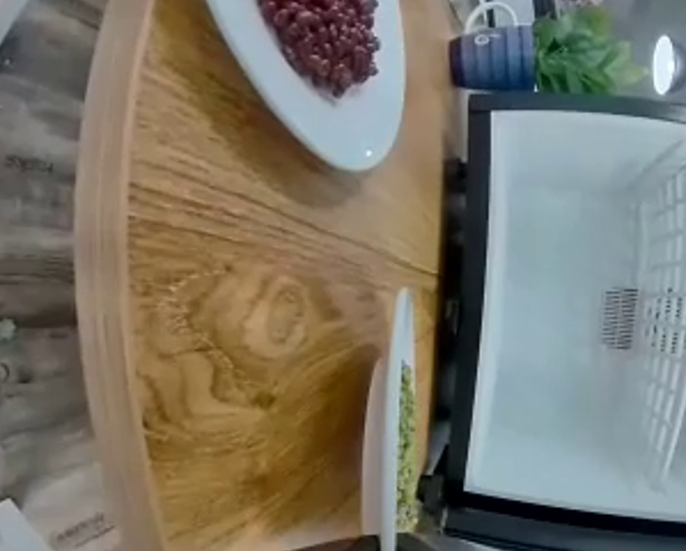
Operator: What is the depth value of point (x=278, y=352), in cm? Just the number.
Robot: 12.1
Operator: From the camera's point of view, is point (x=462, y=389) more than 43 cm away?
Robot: No.
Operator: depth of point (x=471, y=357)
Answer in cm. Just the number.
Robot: 31.4
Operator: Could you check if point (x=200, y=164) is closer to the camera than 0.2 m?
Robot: Yes.
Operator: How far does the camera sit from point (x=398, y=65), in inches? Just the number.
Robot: 7.6
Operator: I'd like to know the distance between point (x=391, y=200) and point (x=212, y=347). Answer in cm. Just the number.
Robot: 15.6
